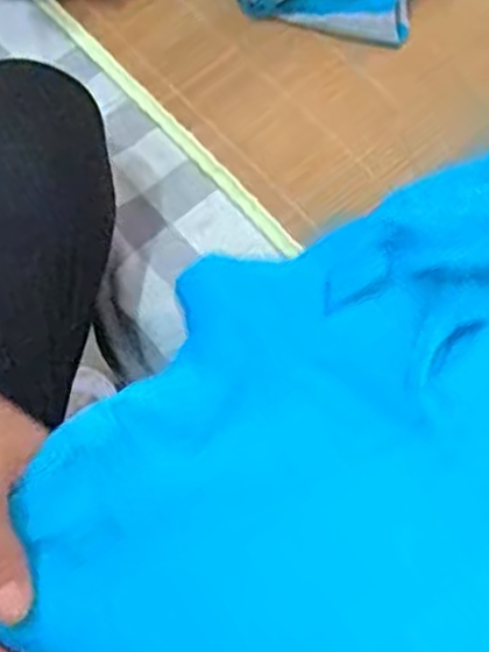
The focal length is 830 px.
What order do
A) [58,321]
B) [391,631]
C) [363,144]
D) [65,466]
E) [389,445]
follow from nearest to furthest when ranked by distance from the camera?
[65,466], [391,631], [389,445], [58,321], [363,144]

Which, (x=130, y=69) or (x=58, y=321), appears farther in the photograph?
(x=130, y=69)

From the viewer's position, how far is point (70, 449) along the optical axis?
0.405 metres

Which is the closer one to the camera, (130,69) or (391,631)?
(391,631)

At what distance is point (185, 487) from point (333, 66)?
364 millimetres

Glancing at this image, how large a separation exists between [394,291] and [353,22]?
232 mm

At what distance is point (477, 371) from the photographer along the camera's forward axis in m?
0.532

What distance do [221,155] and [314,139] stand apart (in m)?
0.072

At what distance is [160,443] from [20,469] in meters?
0.083

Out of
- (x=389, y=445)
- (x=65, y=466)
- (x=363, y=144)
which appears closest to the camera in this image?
(x=65, y=466)

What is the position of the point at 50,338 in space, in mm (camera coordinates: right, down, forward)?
(-130, 8, 557)

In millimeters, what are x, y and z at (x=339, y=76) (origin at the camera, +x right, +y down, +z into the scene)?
(74, -194, 639)

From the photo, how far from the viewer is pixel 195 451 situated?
1.481 feet

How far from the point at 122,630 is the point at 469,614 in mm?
200

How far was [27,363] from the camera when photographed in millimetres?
556

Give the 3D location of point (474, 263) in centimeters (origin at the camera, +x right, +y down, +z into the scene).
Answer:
(15.6, -4.2, 56.0)

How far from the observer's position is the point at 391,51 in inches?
25.12

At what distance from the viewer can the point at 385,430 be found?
509 mm

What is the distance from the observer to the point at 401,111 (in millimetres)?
629

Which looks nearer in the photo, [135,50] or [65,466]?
[65,466]

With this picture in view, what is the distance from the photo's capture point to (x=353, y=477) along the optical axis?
490 millimetres

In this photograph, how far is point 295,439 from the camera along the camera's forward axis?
1.605 ft

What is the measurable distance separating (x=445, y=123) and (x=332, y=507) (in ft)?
1.024
